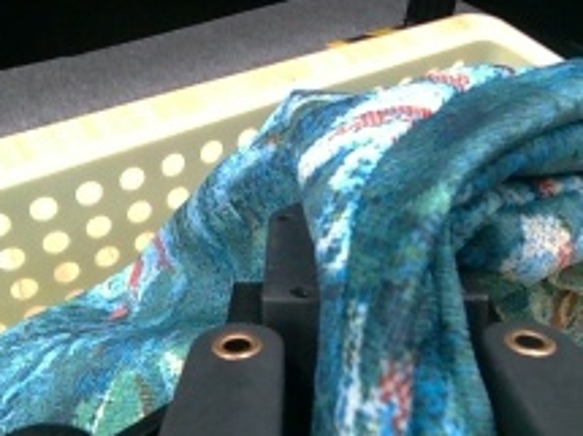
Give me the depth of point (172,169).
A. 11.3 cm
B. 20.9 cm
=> B. 20.9 cm
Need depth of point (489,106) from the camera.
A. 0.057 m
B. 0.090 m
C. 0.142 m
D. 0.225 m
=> B. 0.090 m
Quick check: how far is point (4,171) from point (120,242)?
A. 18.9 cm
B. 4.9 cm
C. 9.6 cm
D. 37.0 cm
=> B. 4.9 cm
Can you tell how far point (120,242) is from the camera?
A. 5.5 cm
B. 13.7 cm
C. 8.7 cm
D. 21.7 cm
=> D. 21.7 cm
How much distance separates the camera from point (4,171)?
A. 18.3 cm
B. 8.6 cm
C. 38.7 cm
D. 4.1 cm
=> A. 18.3 cm
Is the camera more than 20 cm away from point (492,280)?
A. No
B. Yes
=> A. No
